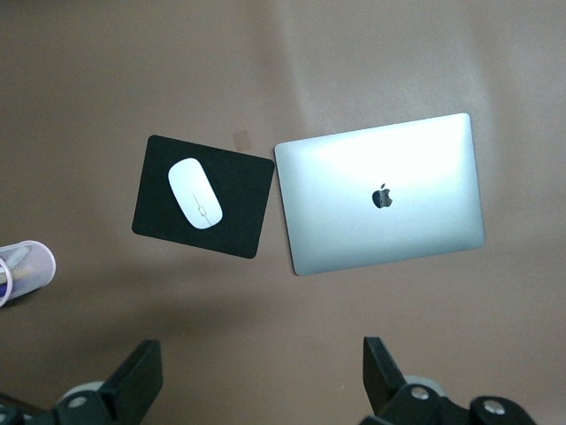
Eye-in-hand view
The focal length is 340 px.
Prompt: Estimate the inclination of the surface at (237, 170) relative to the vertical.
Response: 90 degrees

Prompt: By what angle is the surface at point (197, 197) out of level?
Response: 8 degrees

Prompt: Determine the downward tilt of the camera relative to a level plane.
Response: 86 degrees

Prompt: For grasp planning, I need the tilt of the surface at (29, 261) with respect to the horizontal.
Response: 88 degrees

